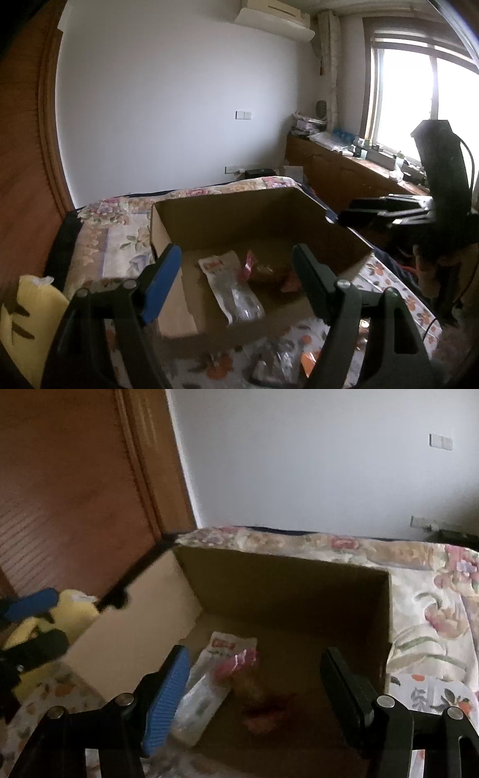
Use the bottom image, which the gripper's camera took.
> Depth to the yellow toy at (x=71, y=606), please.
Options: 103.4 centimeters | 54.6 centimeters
54.6 centimeters
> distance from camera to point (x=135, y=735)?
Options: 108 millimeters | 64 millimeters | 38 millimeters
64 millimeters
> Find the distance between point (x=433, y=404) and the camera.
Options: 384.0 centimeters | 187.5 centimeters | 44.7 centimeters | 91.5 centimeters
91.5 centimeters
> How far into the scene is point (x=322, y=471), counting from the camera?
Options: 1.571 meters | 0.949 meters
1.571 meters
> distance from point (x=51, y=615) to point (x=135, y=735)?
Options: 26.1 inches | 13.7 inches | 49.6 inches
26.1 inches
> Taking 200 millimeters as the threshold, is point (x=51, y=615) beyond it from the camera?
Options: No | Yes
Yes
